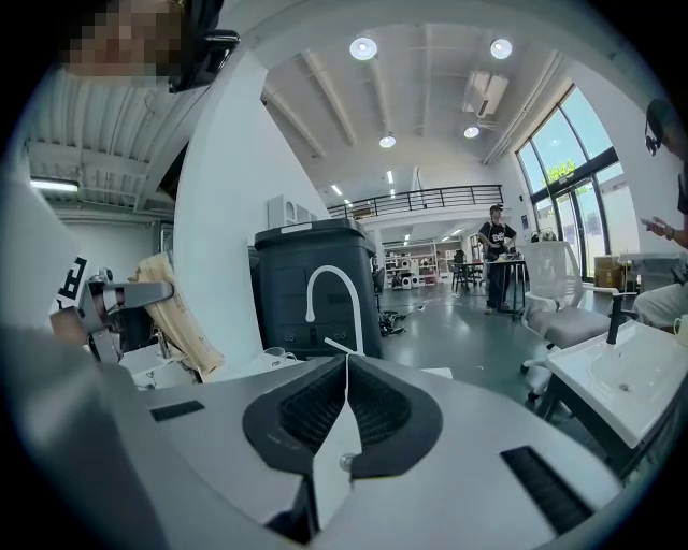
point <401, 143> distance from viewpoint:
453.2cm.
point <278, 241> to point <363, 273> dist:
38.8cm.
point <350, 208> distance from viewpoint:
563.1cm.
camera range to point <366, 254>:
72.5cm.
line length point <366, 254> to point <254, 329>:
60.2cm.
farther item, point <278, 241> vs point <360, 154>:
Point <360, 154>.
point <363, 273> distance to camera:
69.9cm.
